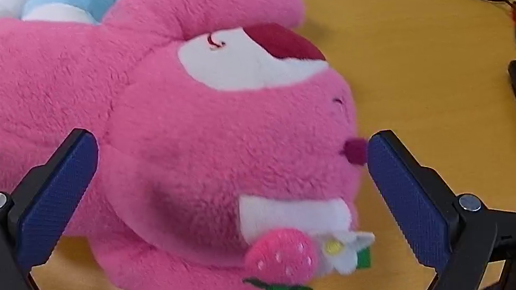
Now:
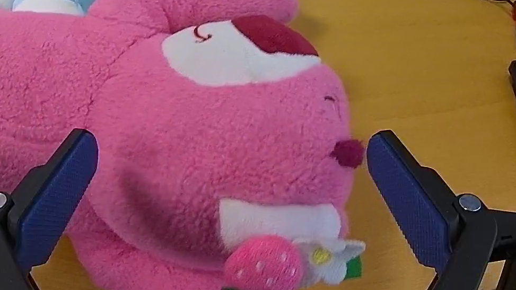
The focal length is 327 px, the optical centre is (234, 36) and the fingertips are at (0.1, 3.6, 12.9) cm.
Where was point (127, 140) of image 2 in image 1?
[149, 144]
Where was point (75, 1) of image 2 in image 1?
[85, 9]
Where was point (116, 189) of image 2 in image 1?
[139, 190]
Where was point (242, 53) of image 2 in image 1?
[254, 60]
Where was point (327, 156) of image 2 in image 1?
[337, 154]
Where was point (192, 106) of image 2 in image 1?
[211, 111]
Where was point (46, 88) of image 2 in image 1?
[66, 96]
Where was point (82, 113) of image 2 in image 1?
[103, 119]
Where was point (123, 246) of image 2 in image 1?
[142, 245]
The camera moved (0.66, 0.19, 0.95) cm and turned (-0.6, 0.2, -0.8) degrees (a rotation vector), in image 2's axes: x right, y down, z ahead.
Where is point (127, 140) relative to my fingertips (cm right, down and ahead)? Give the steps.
Same point in image 1: (149, 144)
Lens distortion: too large to triangulate
Estimated depth ≈ 12.2 cm
Right of the camera ≈ -4.3 cm
Down from the camera ≈ 4.2 cm
Offset = (right, down, depth) - fingertips = (-4.3, 4.2, 12.2) - (0.1, 3.6, 12.9) = (-4.4, 0.6, -0.7) cm
Between the fingers? maybe
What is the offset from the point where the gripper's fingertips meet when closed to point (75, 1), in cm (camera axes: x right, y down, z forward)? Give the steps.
Same point in image 1: (85, 9)
Lens distortion: too large to triangulate
Estimated depth ≈ 28.1 cm
Right of the camera ≈ -14.9 cm
Down from the camera ≈ -3.3 cm
Offset = (right, down, depth) - fingertips = (-14.9, -3.3, 28.1) - (0.1, 3.6, 12.9) = (-15.0, -6.9, 15.2) cm
Between the fingers? no
